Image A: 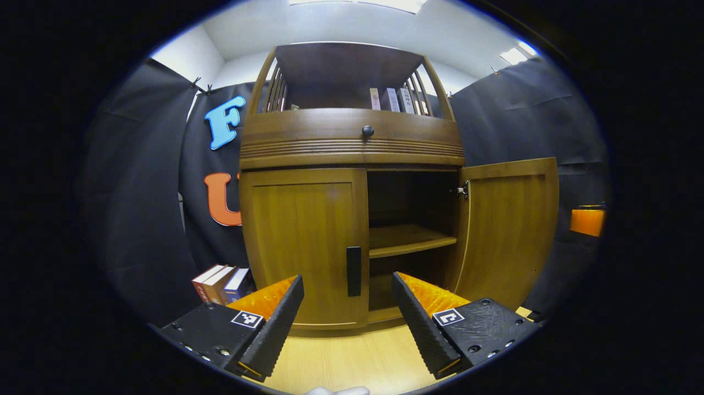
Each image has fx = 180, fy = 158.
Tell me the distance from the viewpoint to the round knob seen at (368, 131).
Around 32.6 cm.

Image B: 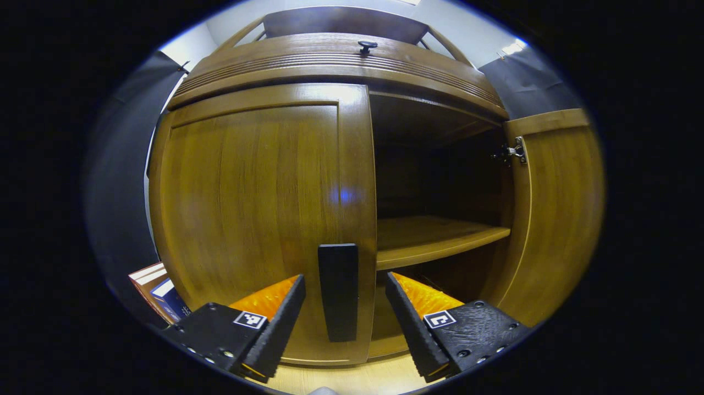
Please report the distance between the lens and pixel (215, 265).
Around 13.1 cm.

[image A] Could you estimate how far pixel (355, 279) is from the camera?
Around 33.7 cm.

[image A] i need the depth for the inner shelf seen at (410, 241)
Around 43.7 cm.

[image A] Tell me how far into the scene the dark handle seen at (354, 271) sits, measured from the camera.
Around 33.5 cm.

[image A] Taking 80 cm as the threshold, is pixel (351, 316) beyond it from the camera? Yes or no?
No.

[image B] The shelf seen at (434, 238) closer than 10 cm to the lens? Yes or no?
No.

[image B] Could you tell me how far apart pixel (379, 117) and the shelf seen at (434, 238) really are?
Around 22.1 cm.

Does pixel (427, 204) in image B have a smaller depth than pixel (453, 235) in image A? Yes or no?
No.

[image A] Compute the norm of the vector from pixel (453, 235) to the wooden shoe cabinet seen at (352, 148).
Around 37.6 cm.

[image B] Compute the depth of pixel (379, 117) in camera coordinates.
Around 23.3 cm.

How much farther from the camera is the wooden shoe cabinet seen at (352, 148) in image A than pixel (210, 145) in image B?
21.4 cm.

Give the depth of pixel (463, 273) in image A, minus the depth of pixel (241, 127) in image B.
23.5 cm.

